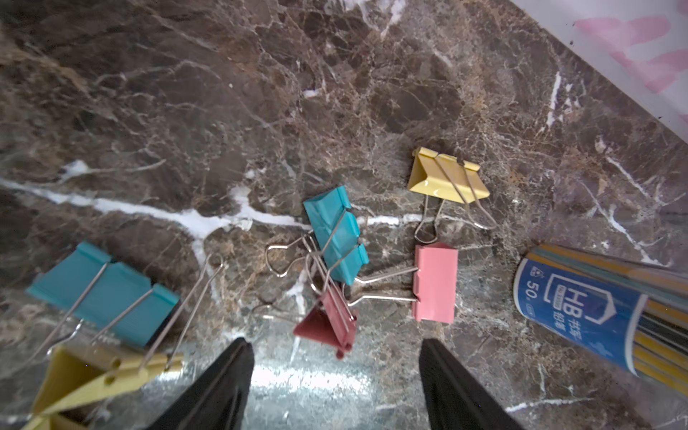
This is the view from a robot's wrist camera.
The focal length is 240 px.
Prompt: you need to point at the teal clip seen at (328, 208) - up or down in your camera picture?
Response: Up

Prompt: what's the side-to-side gap from the fingers to the yellow clip seen at (428, 181)
Response: Right: 57 millimetres

Prompt: fingers to the blue binder clip seen at (111, 293) how far
Response: 111 millimetres

Prompt: Estimate the distance from the camera to the teal clip seen at (328, 208).
Response: 140 millimetres

Prompt: How far do the fingertips need to slide left or right to match up with the teal clip seen at (328, 208)?
Response: Left: 5 millimetres

